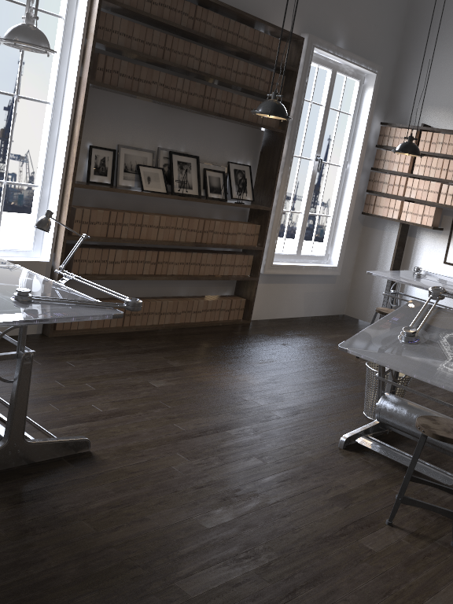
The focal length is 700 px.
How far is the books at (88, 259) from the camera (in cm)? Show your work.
Endpoints: (89, 247), (88, 274)
Actual span: about 22.7 cm
Span in the image = sqrt((89 - 88)^2 + (274 - 247)^2) = 27 px
Distance = focal length * actual span / span in the image = 700 * 22.7 / 27 = 588.5 cm
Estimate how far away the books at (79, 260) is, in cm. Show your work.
Endpoints: (84, 247), (79, 275)
Actual span: about 23.9 cm
Span in the image = sqrt((84 - 79)^2 + (275 - 247)^2) = 28 px
Distance = focal length * actual span / span in the image = 700 * 23.9 / 28 = 597.5 cm
